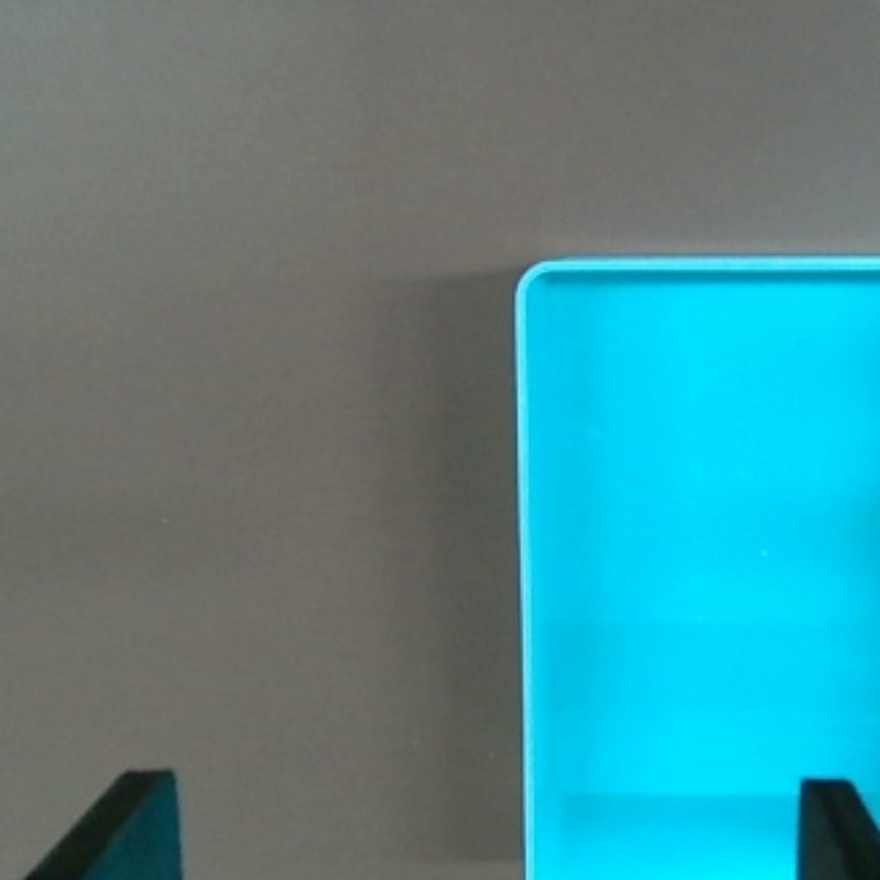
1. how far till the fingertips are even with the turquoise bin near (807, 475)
14.9 inches.
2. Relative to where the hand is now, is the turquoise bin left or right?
Right.
